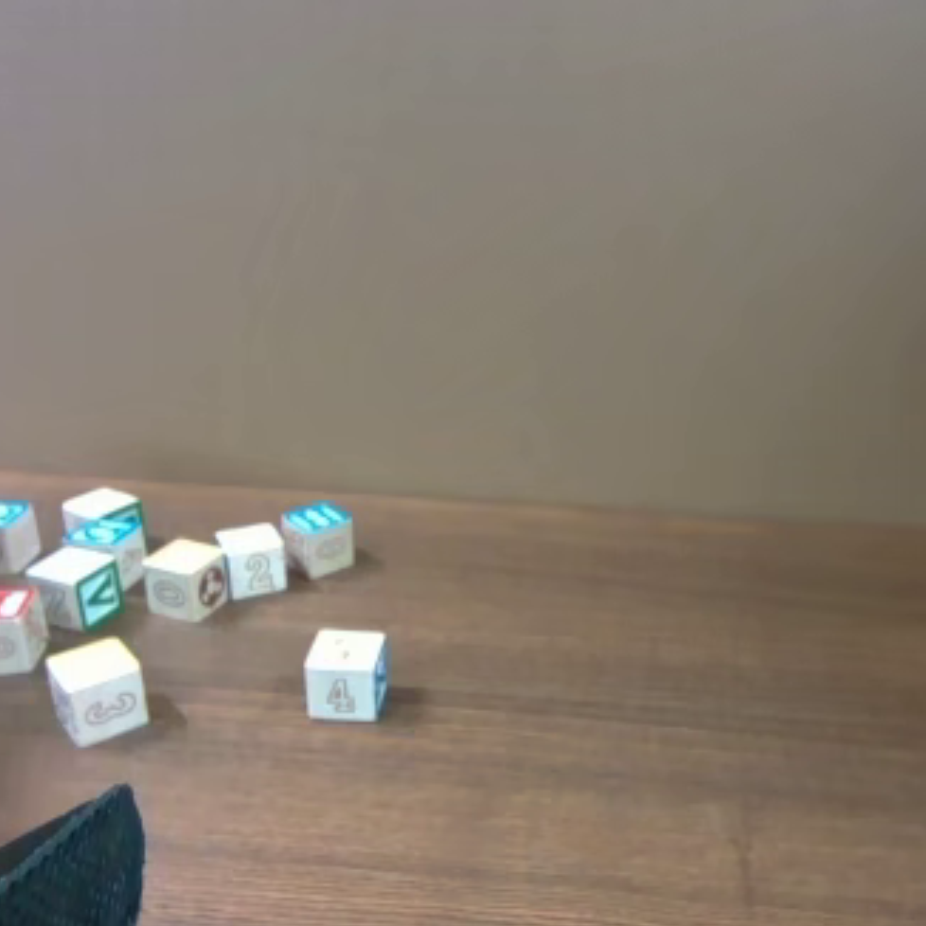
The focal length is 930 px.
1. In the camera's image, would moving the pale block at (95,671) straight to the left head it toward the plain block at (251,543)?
No.
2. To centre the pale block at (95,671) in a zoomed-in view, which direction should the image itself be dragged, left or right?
Right.
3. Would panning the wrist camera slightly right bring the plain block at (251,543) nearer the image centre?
No.
